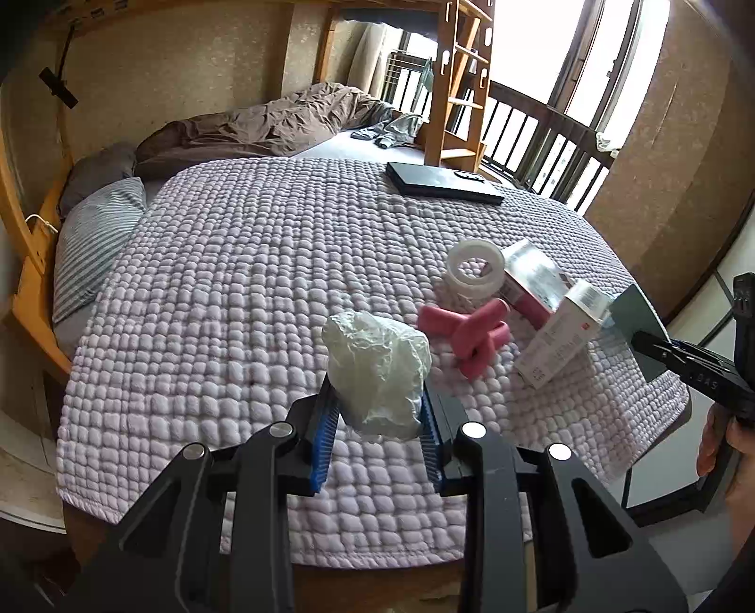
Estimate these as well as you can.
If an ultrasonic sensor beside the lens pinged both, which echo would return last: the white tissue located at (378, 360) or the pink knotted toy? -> the pink knotted toy
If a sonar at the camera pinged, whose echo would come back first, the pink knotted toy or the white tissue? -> the white tissue
